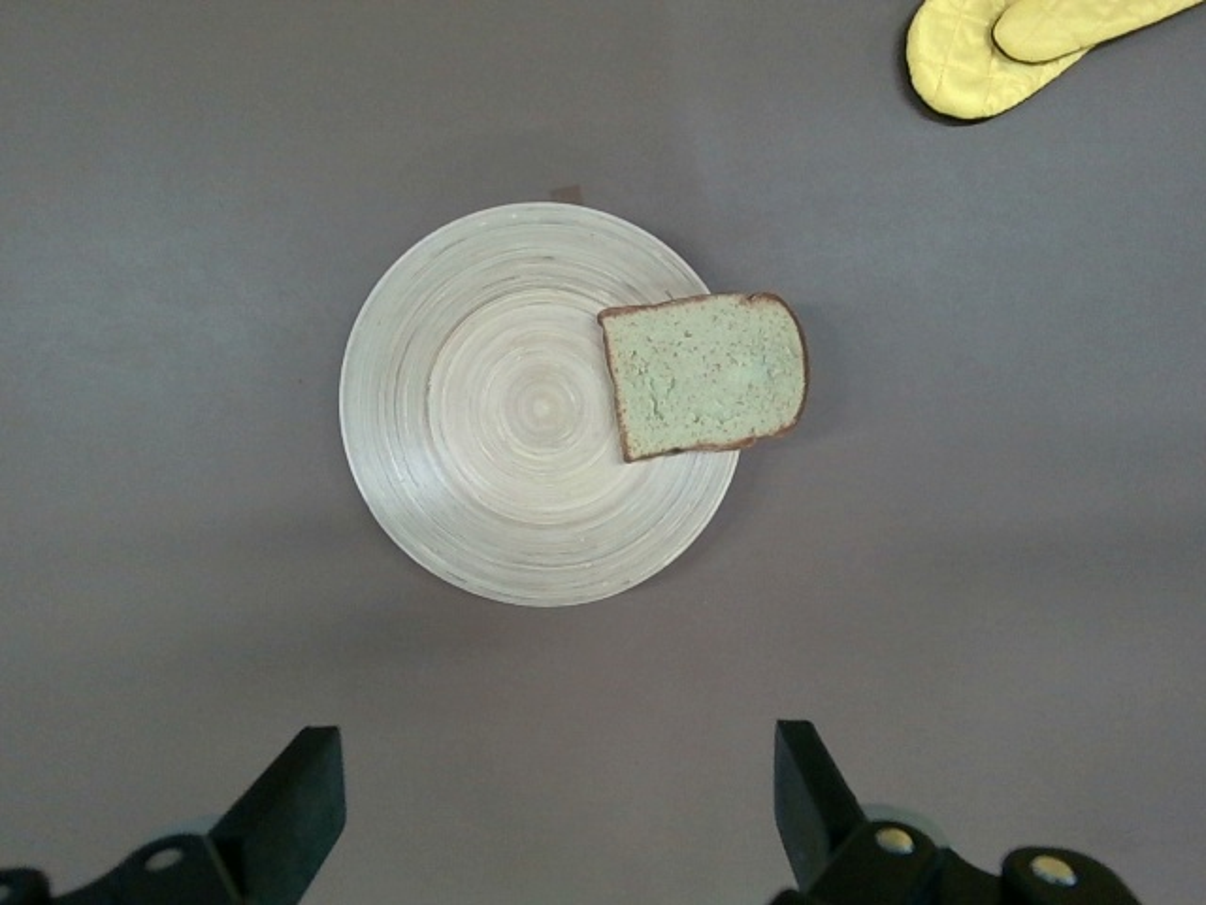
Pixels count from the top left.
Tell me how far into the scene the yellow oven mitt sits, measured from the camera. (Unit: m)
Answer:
0.510 meters
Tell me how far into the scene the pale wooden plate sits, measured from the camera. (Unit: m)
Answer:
0.574 meters
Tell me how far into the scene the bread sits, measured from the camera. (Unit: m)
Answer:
0.518 meters
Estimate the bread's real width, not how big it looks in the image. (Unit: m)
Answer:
0.141 meters
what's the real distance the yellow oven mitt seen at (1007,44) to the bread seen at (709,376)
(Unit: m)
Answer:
0.314 meters
